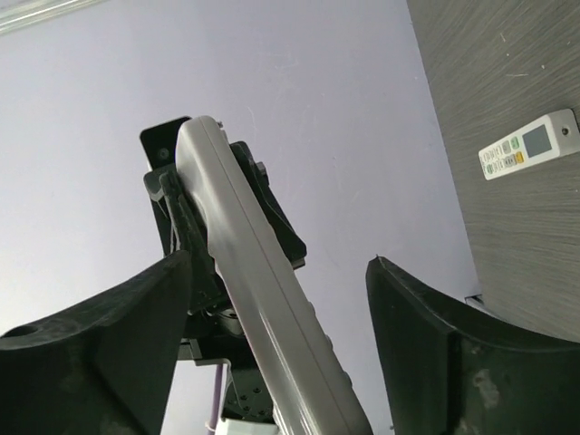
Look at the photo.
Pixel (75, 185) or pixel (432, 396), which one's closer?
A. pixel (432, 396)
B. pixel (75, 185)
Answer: A
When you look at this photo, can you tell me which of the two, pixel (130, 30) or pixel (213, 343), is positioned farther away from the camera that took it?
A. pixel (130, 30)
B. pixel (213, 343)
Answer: A
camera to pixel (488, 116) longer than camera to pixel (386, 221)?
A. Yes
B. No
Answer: B
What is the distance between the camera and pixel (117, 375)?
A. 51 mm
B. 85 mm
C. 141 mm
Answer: B
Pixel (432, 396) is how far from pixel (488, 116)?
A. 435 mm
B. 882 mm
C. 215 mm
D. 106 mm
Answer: A
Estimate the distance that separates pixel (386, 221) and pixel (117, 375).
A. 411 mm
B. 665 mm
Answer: B
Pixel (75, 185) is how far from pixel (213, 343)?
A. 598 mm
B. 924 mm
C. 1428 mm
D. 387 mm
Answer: A
